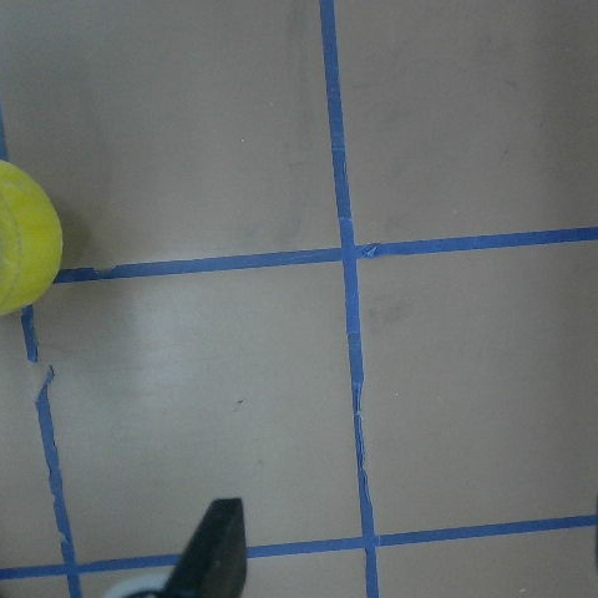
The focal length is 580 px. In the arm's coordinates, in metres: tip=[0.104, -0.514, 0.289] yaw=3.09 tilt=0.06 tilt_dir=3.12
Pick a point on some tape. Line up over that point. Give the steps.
Tape: pixel (15, 237)
Going straight down, the gripper lands at: (369, 340)
Gap right in the picture ≈ -0.230 m
Gap up in the picture ≈ 0.083 m
Picture right, in the arm's axes = (cos(yaw), sin(yaw)) = (cos(3.09), sin(3.09)) = (-0.999, 0.052)
Picture up, in the arm's axes = (-sin(yaw), cos(yaw)) = (-0.052, -0.999)
Move = gap right · picture right + gap up · picture up = -0.230 · (-0.999, 0.052) + 0.083 · (-0.052, -0.999) = (0.225, -0.095) m
New position = tip + move = (0.104, -0.514) + (0.225, -0.095) = (0.329, -0.609) m
Distance to move = √(0.225² + (-0.095)²) = 0.244 m
Lined up before the move (within 0.02 m)? 0.244 ≥ 0.02, so no
